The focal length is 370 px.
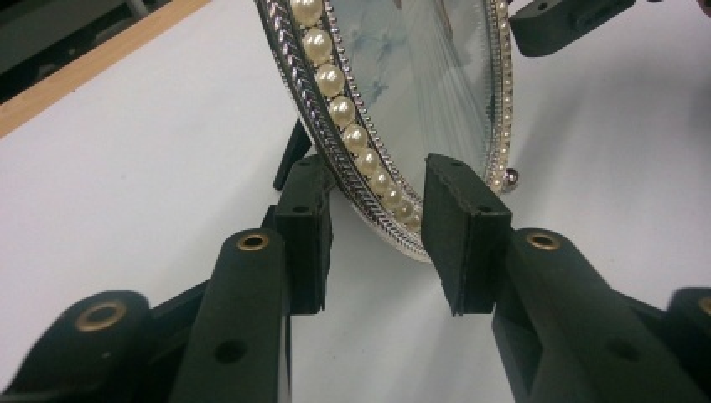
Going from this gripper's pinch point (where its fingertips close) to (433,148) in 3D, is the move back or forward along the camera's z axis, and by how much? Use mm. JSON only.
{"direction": "forward", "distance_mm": 30}

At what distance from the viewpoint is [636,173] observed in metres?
0.193

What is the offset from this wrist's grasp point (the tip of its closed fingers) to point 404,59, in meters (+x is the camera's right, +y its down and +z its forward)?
(0.012, -0.043, 0.015)

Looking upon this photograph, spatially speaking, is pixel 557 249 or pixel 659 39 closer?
pixel 557 249

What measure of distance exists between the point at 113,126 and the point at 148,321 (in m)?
0.265

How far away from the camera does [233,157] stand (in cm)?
23.5

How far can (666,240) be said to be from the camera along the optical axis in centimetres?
16.8

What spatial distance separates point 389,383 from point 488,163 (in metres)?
0.105

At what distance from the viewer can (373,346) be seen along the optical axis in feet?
0.507

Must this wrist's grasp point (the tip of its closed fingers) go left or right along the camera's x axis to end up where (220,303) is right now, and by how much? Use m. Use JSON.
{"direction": "left", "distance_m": 0.027}

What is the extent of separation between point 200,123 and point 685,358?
10.70 inches

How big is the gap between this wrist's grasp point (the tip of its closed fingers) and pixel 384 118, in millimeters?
24

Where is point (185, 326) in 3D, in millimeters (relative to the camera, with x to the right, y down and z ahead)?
(-32, 23, 68)

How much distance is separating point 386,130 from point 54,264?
0.660 feet

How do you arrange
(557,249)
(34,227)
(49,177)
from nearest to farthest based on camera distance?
(557,249)
(34,227)
(49,177)

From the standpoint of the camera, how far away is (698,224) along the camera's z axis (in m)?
0.171

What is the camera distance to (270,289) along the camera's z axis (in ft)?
0.209

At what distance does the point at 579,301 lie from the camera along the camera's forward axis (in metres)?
0.061

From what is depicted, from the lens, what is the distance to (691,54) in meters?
0.248

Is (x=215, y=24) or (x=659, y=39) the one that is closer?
(x=659, y=39)

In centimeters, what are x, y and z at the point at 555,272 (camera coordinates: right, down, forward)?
(3.7, 1.3, 6.7)

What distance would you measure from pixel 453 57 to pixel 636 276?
0.125 metres

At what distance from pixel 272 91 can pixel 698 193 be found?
264 mm

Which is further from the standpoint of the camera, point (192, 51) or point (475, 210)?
point (192, 51)

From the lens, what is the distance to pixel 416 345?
153mm

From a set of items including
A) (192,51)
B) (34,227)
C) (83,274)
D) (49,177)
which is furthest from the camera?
(192,51)

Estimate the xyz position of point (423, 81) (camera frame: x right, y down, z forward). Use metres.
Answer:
(0.025, -0.044, 0.132)
